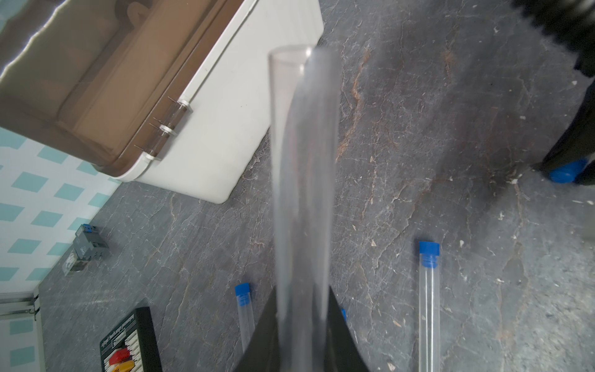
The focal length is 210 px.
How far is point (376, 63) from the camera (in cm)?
29.0
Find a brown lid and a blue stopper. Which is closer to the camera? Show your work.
Brown lid: pixel (98, 71), depth: about 14.9 cm
Blue stopper: pixel (428, 248), depth: about 18.4 cm
Comparison: 14.9 < 18.4
Closer: brown lid
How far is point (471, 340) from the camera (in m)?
0.165
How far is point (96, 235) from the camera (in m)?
0.372
